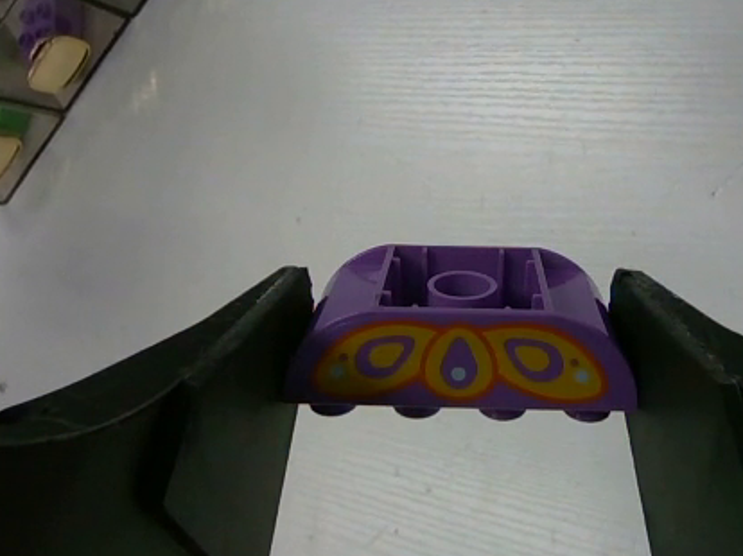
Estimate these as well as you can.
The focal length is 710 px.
From the camera, how far is the purple patterned lego @ (498, 332)?
a: 171 mm
b: 121 mm

b

What's the span of the purple patterned lego @ (498, 332) along its longest direction?
a: 52 mm
b: 26 mm
c: 37 mm
d: 74 mm

a

